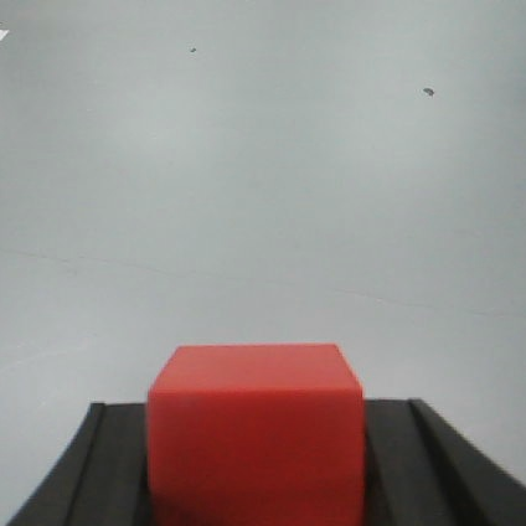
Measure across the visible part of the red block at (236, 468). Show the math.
Actual size ≈ 3.1 cm
Opposite edges: (149, 468), (364, 468)
Size in the image = 364 − 149 = 215 px
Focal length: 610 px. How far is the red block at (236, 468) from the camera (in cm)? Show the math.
Depth = focal length × actual size / size in the image = 610 × 3.1 / 215 = 8.8 cm
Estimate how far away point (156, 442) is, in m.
0.086
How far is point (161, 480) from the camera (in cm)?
8.7
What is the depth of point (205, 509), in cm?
8.9
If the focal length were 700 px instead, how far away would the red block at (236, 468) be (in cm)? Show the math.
Depth = focal length × actual size / size in the image = 700 × 3.1 / 215 = 10.1 cm
